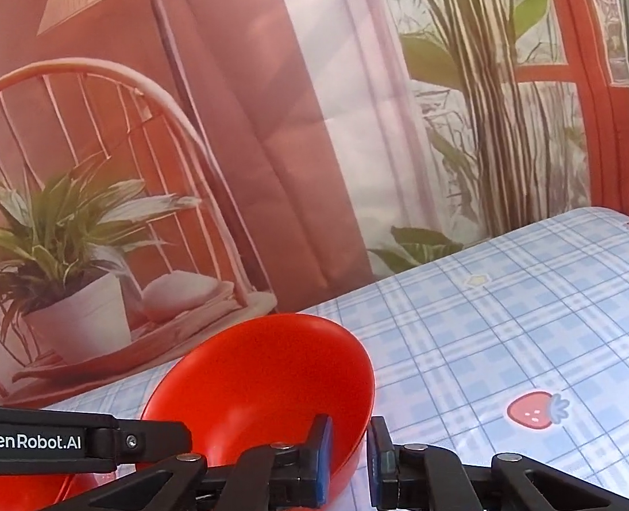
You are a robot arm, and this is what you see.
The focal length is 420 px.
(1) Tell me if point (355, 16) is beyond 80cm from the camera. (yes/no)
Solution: No
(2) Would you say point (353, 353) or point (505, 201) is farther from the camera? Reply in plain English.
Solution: Point (505, 201) sits farther back.
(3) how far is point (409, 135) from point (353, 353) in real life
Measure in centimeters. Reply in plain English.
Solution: I get 31.2cm.
